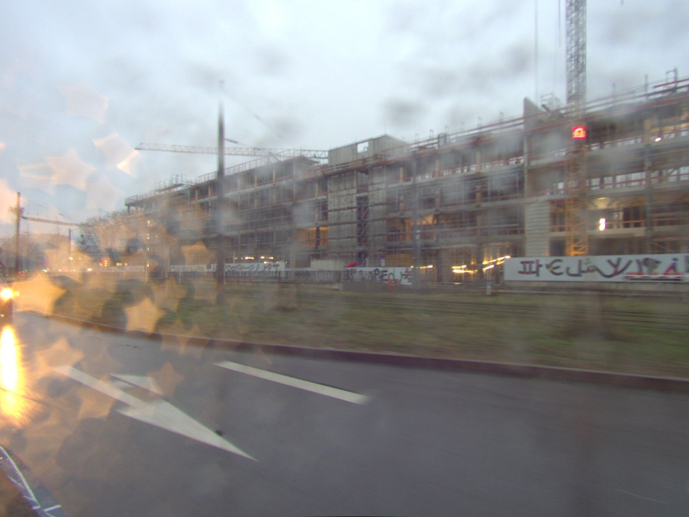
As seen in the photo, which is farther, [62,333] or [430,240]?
[430,240]

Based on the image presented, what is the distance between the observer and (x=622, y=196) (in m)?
38.6

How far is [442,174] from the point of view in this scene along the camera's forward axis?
51710 millimetres

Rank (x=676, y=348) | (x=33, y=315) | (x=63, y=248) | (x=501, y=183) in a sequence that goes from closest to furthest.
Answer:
(x=676, y=348) < (x=33, y=315) < (x=63, y=248) < (x=501, y=183)

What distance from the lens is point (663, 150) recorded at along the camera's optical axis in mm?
36681

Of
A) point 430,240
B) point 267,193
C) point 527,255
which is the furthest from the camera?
point 267,193

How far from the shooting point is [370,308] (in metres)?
18.5

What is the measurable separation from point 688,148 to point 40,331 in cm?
4615

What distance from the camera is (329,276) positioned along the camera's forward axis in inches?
2208

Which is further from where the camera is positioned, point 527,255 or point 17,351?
point 527,255

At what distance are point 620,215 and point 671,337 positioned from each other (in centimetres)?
3971

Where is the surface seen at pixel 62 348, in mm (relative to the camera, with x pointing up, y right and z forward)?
(-1654, -5325, 8324)

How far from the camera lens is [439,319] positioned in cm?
1423

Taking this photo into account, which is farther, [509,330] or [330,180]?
[330,180]

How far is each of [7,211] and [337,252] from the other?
127 ft

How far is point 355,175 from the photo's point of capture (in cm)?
6149

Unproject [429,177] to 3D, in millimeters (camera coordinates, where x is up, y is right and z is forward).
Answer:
(10774, 11738, 58514)

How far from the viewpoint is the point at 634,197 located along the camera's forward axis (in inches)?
1512

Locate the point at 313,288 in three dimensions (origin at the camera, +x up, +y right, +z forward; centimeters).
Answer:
(-271, -284, 3970)

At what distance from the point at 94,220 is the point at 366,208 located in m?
35.0

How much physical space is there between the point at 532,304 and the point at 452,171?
32847 mm

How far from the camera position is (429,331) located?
10.6m

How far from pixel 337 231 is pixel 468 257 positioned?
19089mm
